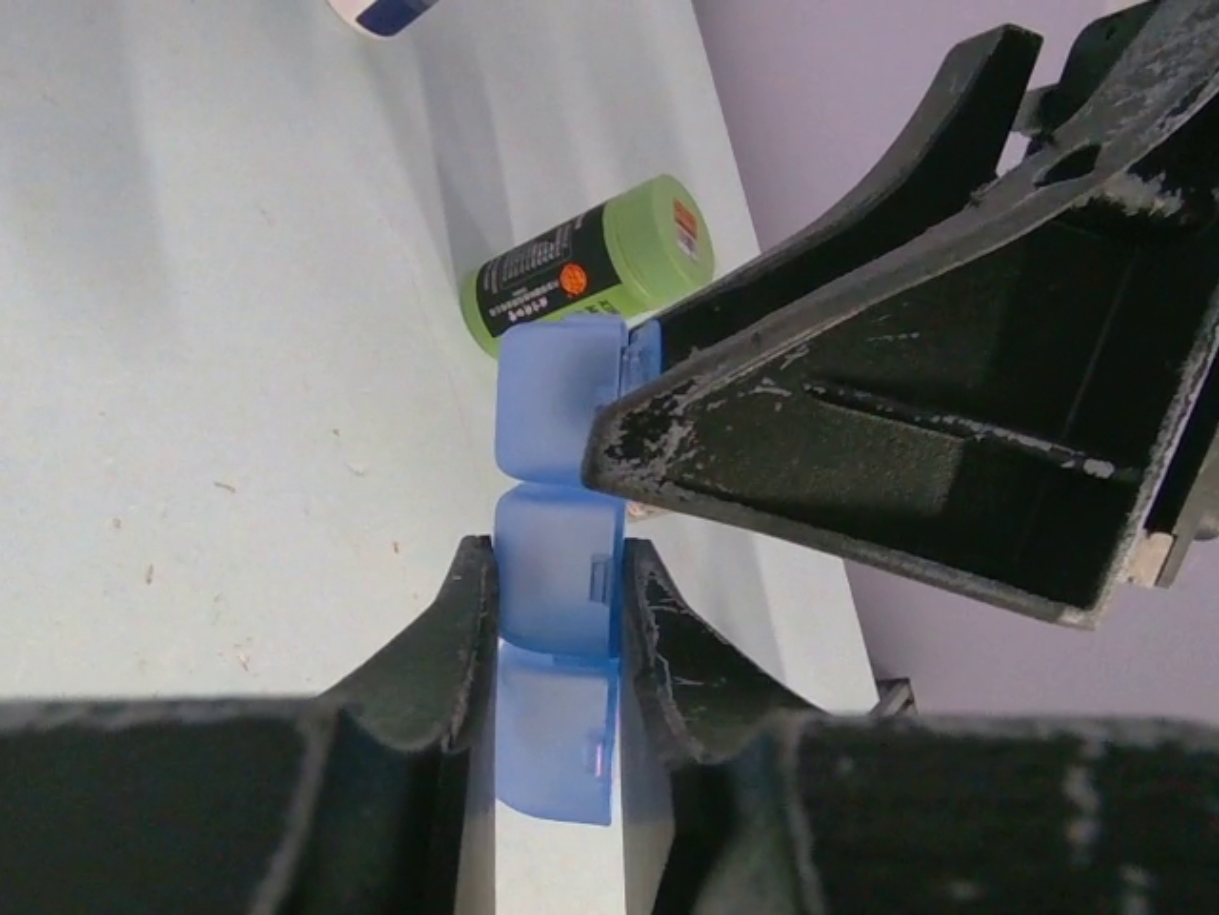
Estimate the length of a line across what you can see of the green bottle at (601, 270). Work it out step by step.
Real span ≈ 11.5 cm
Edge pixels: (471, 334), (704, 220)
Apparent span = √((704 - 471)² + (334 - 220)²) = 259 px
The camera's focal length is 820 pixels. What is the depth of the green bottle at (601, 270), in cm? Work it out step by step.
Depth = focal length × real span / apparent span = 820 × 11.5 / 259 = 36.4 cm
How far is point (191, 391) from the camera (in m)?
0.260
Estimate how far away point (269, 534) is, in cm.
27.0
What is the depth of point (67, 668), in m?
0.212
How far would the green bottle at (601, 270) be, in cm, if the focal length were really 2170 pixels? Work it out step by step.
Depth = focal length × real span / apparent span = 2170 × 11.5 / 259 = 96.4 cm
